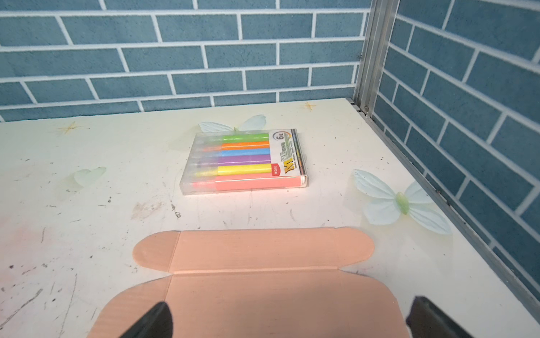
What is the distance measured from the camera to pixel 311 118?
40.8cm

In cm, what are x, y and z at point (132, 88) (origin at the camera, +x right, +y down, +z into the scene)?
(-23.7, -13.0, 44.3)

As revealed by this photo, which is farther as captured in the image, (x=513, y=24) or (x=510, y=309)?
(x=513, y=24)

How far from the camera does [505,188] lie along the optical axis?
244mm

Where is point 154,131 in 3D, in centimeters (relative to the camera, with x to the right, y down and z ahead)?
(-17.4, -5.2, 38.6)

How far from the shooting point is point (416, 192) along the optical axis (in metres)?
0.276

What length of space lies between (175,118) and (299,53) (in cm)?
24.3

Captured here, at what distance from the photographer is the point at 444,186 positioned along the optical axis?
12.97 inches

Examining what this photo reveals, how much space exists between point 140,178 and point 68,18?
0.851 ft

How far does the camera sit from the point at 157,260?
220 mm

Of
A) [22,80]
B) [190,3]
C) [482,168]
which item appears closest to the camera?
[482,168]

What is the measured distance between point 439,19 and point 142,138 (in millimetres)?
440

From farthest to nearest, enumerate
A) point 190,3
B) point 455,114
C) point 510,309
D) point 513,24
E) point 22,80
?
point 22,80, point 190,3, point 455,114, point 513,24, point 510,309

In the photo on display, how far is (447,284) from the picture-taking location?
195 mm

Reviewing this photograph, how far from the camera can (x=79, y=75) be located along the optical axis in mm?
421

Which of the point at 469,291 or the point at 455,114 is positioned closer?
the point at 469,291

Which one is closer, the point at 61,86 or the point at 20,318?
the point at 20,318

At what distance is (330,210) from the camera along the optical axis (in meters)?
0.258

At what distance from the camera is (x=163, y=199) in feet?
0.911

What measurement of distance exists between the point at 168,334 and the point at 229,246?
0.134 metres

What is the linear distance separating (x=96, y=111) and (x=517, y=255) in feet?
2.083

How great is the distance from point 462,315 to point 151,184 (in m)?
0.323

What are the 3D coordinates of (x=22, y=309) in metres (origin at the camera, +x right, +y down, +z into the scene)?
(-0.186, 0.099, 0.198)
